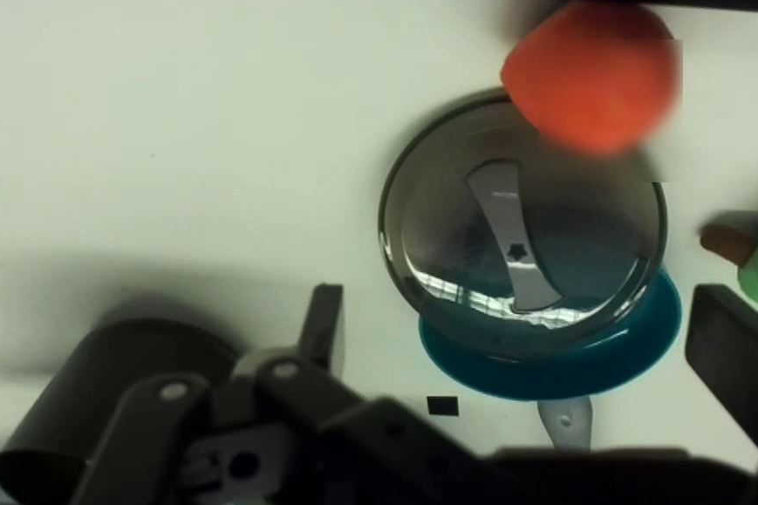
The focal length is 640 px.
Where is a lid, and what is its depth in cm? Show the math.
Location: (523, 224)
Endpoints: (391, 175), (640, 292)
Apparent size = sqrt((640 - 391)^2 + (292 - 175)^2) = 275 px
Real size: about 10.8 cm
Depth = focal length * real size / apparent size = 640 * 10.8 / 275 = 25.1 cm
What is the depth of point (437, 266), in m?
0.252
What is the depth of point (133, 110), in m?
0.256
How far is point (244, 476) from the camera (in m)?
0.116
